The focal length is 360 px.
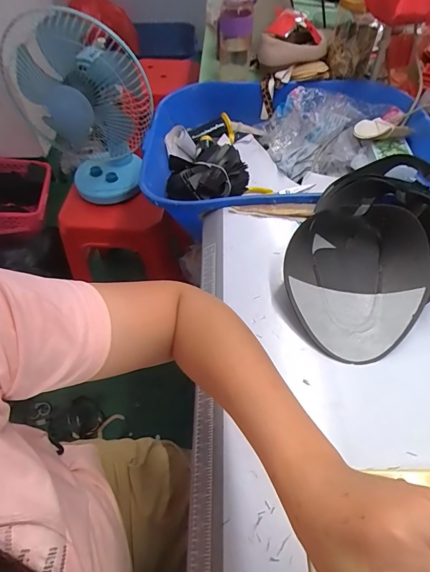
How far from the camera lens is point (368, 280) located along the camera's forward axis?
20.67 inches

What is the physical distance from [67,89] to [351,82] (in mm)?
732

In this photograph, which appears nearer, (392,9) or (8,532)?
(8,532)

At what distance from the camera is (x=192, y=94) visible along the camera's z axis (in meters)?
0.930

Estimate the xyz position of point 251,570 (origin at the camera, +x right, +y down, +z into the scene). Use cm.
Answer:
(3.5, 26.6, 34.2)

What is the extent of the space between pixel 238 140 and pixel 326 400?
2.375 ft

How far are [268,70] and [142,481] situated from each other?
0.972m

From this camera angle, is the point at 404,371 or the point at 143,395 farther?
the point at 143,395

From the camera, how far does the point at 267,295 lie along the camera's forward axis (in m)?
0.529

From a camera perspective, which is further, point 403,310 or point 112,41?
point 112,41

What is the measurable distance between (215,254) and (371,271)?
0.241m

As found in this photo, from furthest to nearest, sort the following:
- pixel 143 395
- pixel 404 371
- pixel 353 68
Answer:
pixel 143 395
pixel 353 68
pixel 404 371

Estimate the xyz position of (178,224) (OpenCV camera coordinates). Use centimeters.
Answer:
(-10.4, -17.4, 102.0)

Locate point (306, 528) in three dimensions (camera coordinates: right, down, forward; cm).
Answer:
(4.8, 12.8, 19.2)

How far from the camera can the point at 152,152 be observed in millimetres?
790

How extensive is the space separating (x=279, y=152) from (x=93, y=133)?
0.460 m

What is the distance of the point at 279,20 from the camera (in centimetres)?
97.4

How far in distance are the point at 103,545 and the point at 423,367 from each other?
16.99 inches

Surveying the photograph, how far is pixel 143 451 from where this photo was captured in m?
0.537

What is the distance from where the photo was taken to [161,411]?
1186 mm

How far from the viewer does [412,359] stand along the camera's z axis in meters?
0.465

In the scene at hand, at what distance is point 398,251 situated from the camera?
20.74 inches

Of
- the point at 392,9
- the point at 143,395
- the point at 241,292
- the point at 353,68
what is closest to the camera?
the point at 241,292
